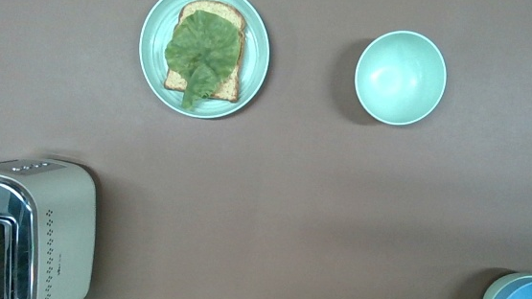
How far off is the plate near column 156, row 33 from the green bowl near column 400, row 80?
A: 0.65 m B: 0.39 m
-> B
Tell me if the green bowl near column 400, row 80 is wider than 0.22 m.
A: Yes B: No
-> B
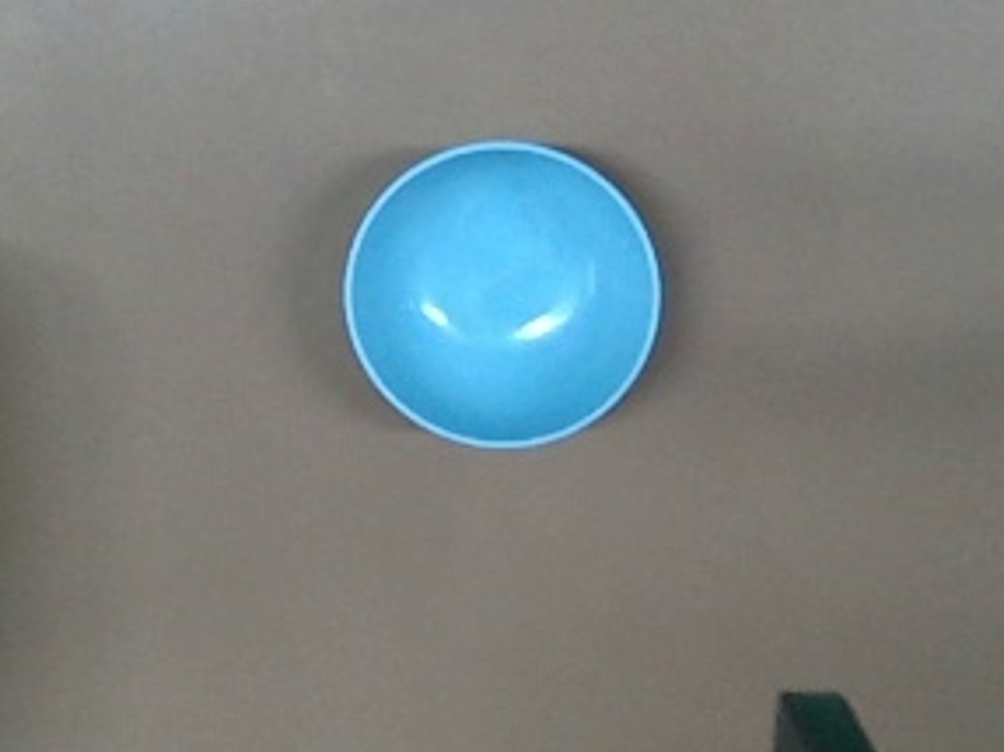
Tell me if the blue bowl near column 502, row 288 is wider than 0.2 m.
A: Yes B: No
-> B
